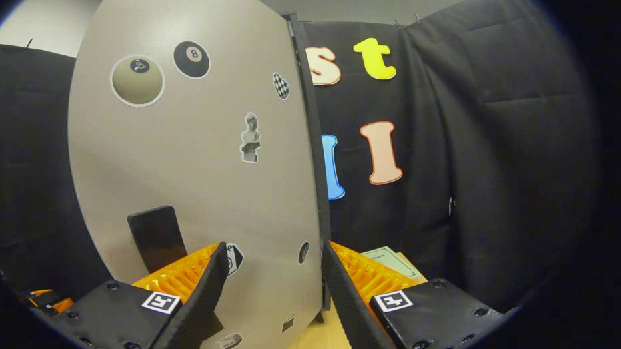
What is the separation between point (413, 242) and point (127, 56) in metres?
1.237

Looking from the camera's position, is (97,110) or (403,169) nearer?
(97,110)

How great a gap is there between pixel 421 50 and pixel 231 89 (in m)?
1.158

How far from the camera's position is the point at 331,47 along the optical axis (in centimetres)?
87.4

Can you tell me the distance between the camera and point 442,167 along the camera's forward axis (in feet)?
2.902

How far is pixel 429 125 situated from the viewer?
0.890m

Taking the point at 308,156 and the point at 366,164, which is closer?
the point at 308,156

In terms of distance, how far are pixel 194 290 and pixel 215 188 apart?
0.119 metres

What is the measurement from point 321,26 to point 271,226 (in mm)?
1129

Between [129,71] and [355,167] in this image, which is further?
[355,167]

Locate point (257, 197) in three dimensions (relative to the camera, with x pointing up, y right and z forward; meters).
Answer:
(-0.031, -0.060, 0.242)

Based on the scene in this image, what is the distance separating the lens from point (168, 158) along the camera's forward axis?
135mm

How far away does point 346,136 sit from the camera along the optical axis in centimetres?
89.1

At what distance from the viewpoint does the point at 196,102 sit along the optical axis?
15.9 centimetres

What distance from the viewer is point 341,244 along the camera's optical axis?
0.938m

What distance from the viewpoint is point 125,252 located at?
0.305 feet

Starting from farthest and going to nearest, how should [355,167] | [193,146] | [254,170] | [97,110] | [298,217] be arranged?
[355,167] → [298,217] → [254,170] → [193,146] → [97,110]

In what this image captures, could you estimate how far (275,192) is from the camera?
0.909ft

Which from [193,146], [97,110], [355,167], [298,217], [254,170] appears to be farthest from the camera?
[355,167]

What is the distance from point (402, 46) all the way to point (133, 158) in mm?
1313

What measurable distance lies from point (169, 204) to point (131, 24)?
17.4 centimetres

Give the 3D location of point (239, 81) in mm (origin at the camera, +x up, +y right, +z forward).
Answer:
(122, -78, 214)

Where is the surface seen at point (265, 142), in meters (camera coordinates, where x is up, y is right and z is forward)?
(0.046, -0.056, 0.258)
